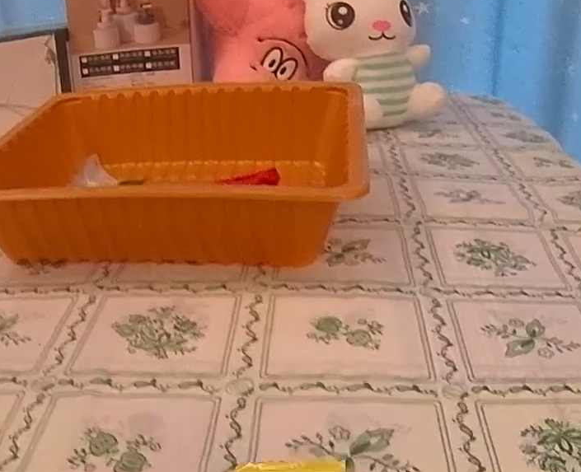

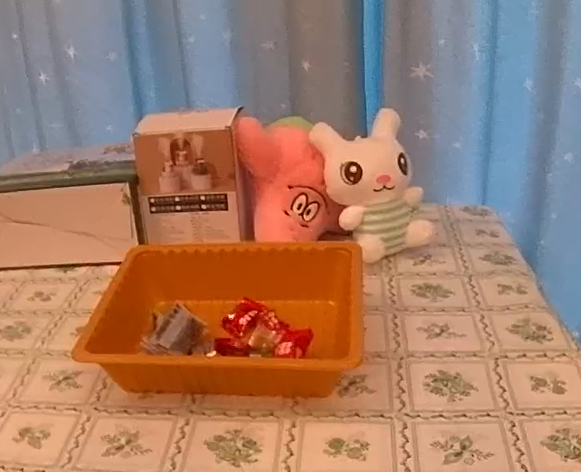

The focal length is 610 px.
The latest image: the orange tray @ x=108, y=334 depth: 24.1 inches
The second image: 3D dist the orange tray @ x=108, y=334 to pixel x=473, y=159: 25.2 inches
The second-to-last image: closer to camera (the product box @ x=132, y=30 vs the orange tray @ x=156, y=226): the orange tray
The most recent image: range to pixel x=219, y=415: 22.0 inches
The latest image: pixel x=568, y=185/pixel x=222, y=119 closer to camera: pixel x=222, y=119
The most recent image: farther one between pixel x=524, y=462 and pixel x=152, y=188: pixel x=152, y=188
